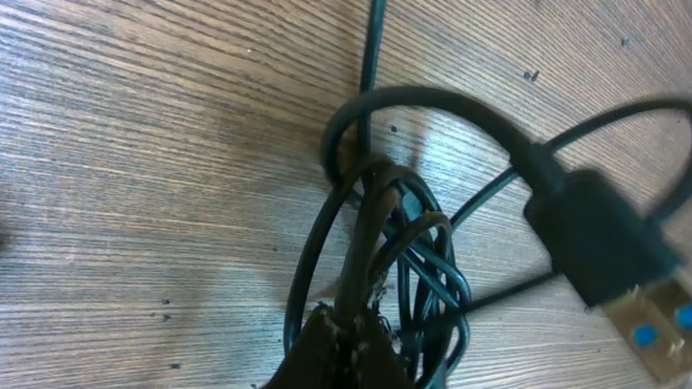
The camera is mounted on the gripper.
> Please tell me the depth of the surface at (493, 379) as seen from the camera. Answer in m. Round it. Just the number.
0.31
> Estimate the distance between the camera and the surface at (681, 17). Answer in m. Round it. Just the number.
0.26
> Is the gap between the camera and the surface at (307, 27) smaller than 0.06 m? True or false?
false
